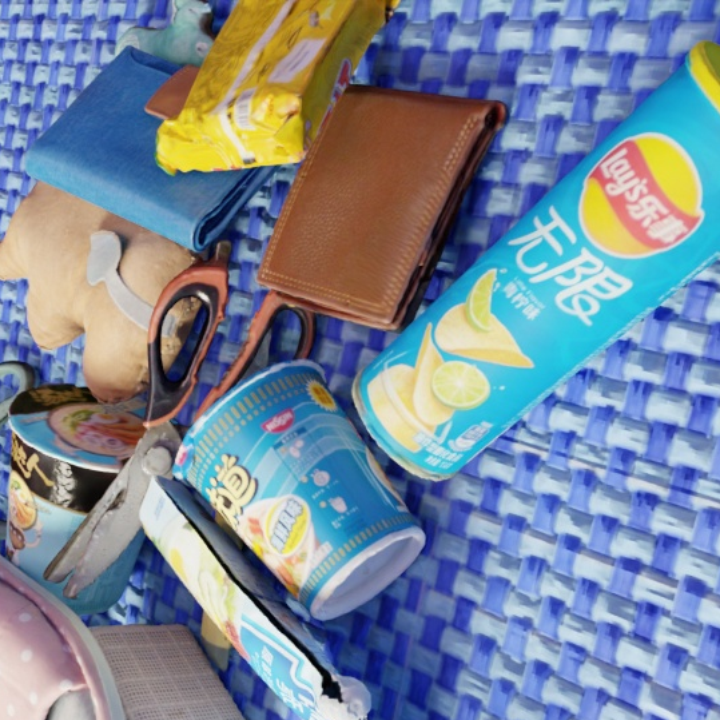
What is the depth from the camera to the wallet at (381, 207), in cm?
62.3
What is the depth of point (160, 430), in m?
0.677
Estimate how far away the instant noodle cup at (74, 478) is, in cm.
76.7
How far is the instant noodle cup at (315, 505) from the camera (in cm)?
63.4
